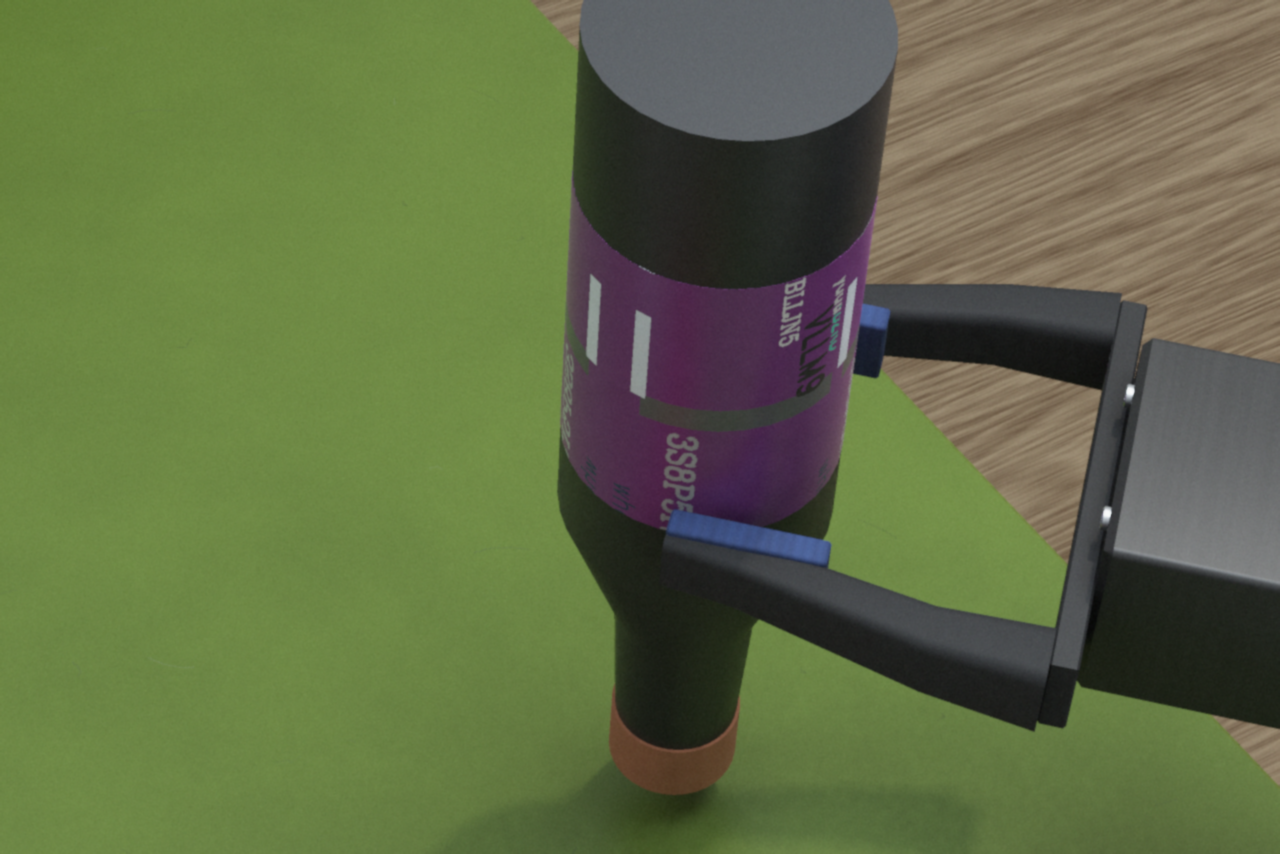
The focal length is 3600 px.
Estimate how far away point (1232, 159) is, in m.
2.043
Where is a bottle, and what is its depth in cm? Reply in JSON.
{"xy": [710, 320], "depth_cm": 69.4}
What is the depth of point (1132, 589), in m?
0.724
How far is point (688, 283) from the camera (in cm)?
68.7
